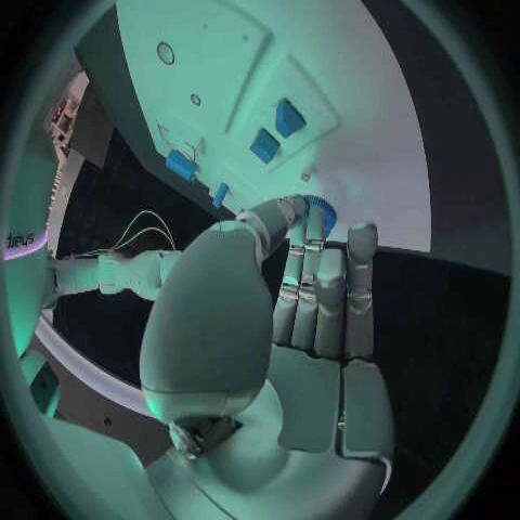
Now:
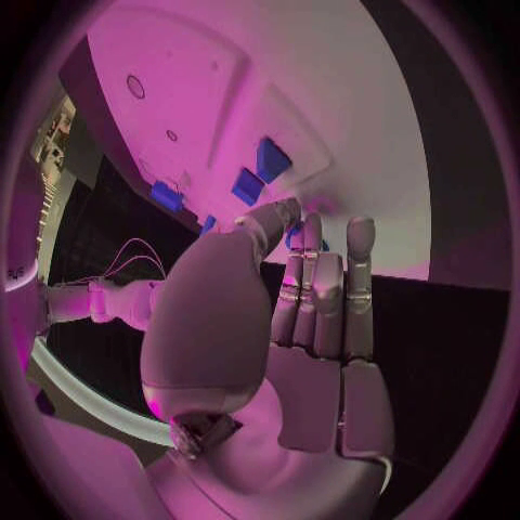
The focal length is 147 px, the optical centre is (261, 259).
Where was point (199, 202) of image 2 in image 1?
[213, 170]
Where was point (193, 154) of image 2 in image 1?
[214, 118]
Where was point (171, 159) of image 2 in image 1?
[190, 125]
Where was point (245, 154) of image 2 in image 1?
[264, 116]
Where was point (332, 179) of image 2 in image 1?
[340, 140]
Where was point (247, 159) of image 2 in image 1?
[266, 120]
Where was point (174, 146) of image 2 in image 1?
[196, 111]
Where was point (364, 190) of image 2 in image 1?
[368, 150]
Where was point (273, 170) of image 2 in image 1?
[289, 127]
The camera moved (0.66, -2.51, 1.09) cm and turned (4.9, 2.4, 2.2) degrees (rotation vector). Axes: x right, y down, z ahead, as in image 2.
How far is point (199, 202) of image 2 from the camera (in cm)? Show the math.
Same point in image 1: (213, 170)
Lens distortion: too large to triangulate
Depth ≈ 24.0 cm
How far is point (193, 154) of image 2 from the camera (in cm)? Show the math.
Same point in image 1: (214, 118)
Lens distortion: too large to triangulate
Depth ≈ 11.9 cm
